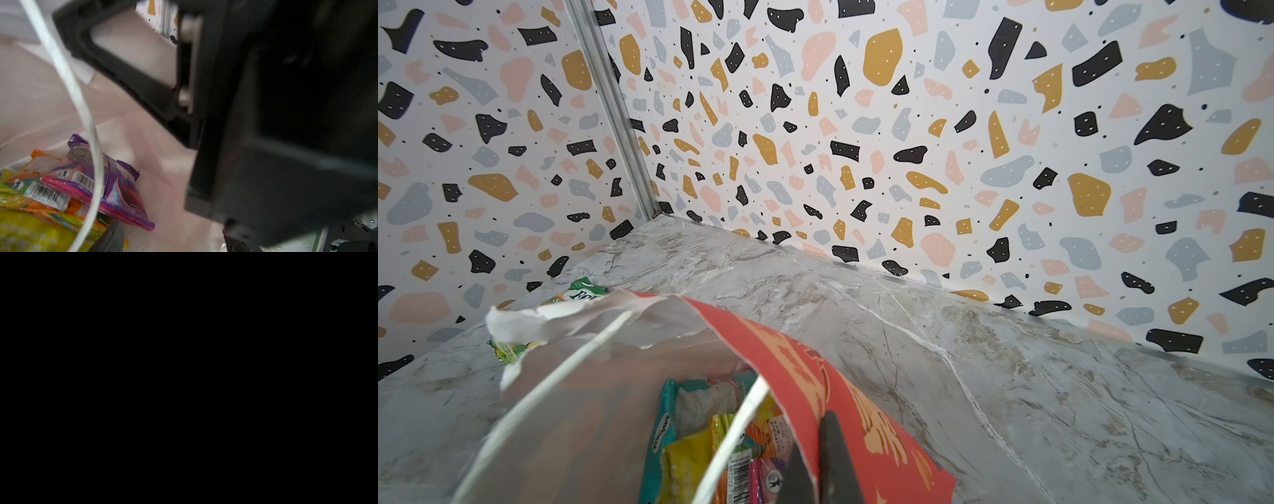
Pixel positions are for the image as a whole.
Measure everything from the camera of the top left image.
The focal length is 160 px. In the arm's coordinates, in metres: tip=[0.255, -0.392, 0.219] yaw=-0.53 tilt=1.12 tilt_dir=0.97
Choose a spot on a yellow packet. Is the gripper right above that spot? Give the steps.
Yellow packet: pixel (12, 235)
Going straight down, the gripper lands at: (173, 231)
Gap right in the picture: about -0.121 m
Gap up in the picture: about 0.005 m (measured in the arm's xy plane; from this camera angle, the point appears below the landing spot)
Picture right, in the arm's axes = (cos(yaw), sin(yaw)) = (cos(-0.53), sin(-0.53)) = (0.863, -0.506)
Picture up, in the arm's axes = (-sin(yaw), cos(yaw)) = (0.506, 0.863)
Move = gap right * picture right + gap up * picture up = -0.121 * (0.863, -0.506) + 0.005 * (0.506, 0.863) = (-0.102, 0.066) m
Target = tip + move = (0.255, -0.392) + (-0.102, 0.066) = (0.153, -0.326) m
Distance to move = sqrt((-0.102)^2 + 0.066^2) = 0.121 m
Lined up (within 0.02 m)? 0.121 >= 0.02, so no
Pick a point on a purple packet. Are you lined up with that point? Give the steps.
Purple packet: pixel (122, 190)
Going straight down, the gripper lands at: (173, 231)
Gap right in the picture: about -0.050 m
Gap up in the picture: about 0.059 m
Picture right, in the arm's axes = (cos(yaw), sin(yaw)) = (cos(-0.53), sin(-0.53)) = (0.863, -0.506)
Picture up, in the arm's axes = (-sin(yaw), cos(yaw)) = (0.506, 0.863)
Move = gap right * picture right + gap up * picture up = -0.050 * (0.863, -0.506) + 0.059 * (0.506, 0.863) = (-0.013, 0.076) m
Target = tip + move = (0.255, -0.392) + (-0.013, 0.076) = (0.242, -0.316) m
Distance to move = sqrt((-0.013)^2 + 0.076^2) = 0.077 m
Lined up (within 0.02 m)? 0.077 >= 0.02, so no
